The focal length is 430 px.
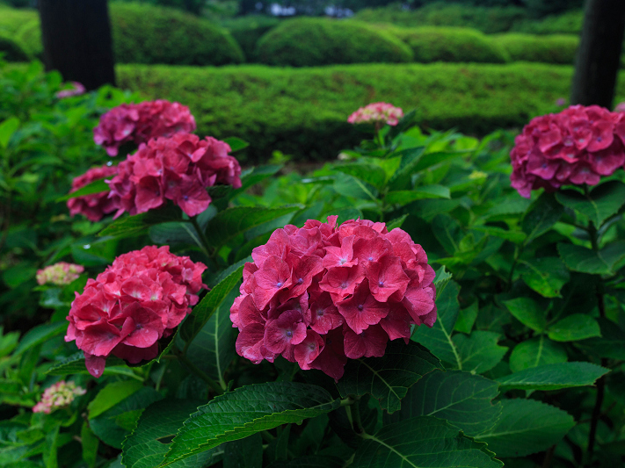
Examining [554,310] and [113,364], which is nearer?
[113,364]

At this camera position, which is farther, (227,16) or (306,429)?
(227,16)

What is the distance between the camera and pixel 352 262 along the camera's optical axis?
612 millimetres

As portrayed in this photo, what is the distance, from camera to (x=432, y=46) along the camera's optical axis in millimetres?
13293

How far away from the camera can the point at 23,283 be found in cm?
266

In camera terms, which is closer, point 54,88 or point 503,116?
point 54,88

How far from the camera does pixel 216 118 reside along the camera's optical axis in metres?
7.95

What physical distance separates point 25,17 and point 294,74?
6355 mm

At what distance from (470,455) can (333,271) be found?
34 cm

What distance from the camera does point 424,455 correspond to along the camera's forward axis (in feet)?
2.22

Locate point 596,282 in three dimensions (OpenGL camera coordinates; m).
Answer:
(0.83, -0.14, -1.26)

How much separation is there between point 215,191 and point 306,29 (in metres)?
12.0

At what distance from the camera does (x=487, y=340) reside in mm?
1051

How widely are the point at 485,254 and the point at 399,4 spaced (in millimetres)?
26514

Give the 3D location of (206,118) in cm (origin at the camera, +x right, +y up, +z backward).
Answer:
(-182, 197, -740)

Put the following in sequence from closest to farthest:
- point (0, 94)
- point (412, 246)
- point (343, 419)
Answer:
point (412, 246) → point (343, 419) → point (0, 94)

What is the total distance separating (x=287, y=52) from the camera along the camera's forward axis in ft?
38.0

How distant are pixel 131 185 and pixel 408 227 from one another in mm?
806

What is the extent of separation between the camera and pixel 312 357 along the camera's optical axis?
2.00 feet

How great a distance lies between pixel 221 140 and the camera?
1.27 meters

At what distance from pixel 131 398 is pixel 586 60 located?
14.2ft

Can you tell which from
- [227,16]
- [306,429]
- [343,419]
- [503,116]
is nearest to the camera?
[343,419]

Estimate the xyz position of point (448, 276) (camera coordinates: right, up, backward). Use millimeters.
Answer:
(224, -69, -710)
